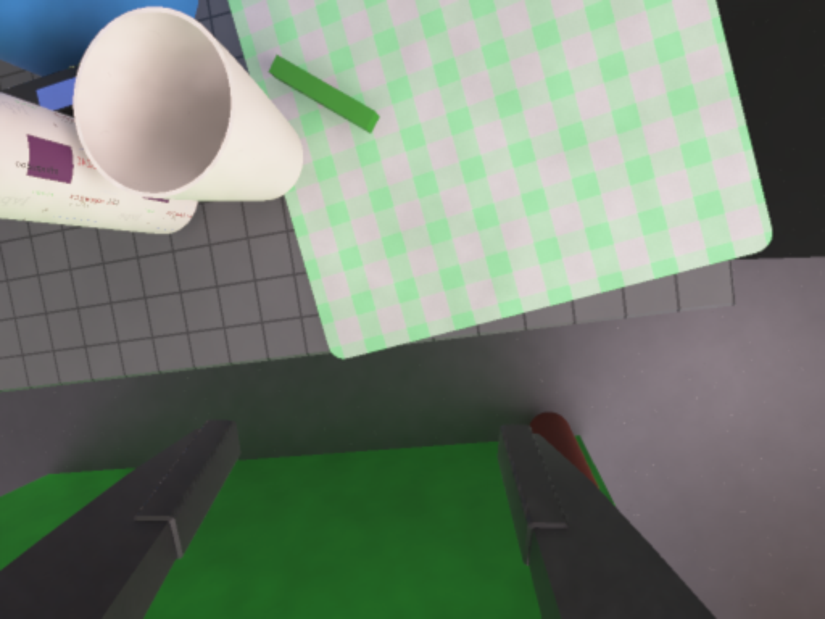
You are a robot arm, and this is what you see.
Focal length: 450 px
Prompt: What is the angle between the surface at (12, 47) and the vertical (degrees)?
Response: 0

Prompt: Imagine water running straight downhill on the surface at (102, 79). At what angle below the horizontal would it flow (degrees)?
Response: 85

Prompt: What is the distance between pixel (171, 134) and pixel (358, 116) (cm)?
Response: 10.2

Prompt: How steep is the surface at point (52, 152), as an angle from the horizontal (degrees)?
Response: 90

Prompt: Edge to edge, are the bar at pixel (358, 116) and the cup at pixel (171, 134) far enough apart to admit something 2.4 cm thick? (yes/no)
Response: no

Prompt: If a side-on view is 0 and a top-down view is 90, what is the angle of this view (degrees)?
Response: 78

